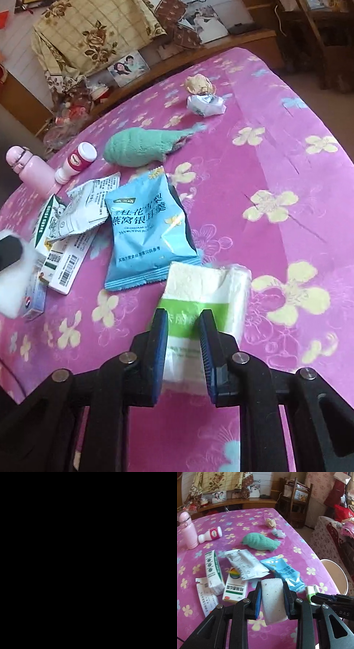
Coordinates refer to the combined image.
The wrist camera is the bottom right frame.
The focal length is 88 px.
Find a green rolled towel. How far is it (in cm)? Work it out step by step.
Location: (261, 541)
Opposite edges: (244, 536), (277, 548)
Span in pixels = √((277 - 244)² + (548 - 536)²) = 35 px
True span ≈ 12.1 cm
Distance = focal length · true span / span in pixels = 88 · 12.1 / 35 = 30.4 cm
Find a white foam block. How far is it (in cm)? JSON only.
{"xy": [273, 600], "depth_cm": 9.7}
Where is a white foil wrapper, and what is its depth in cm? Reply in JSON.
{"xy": [247, 563], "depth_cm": 21.3}
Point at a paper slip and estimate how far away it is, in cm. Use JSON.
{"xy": [207, 600], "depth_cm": 15.1}
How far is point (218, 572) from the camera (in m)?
0.176
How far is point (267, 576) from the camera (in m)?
0.245
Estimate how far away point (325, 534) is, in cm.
76.1
